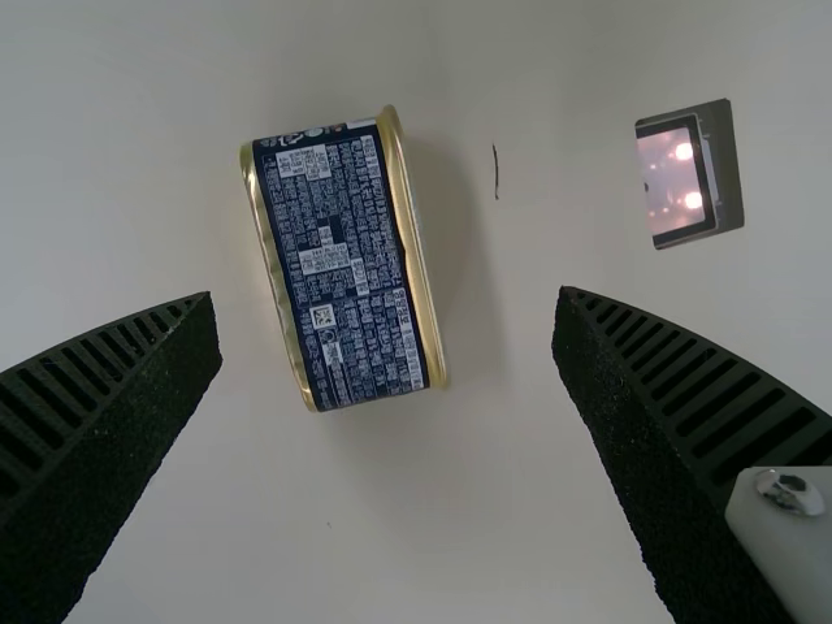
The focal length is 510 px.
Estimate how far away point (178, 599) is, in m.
0.221
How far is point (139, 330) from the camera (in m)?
0.103
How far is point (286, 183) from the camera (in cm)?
15.7
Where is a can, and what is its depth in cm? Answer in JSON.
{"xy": [330, 194], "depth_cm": 15.8}
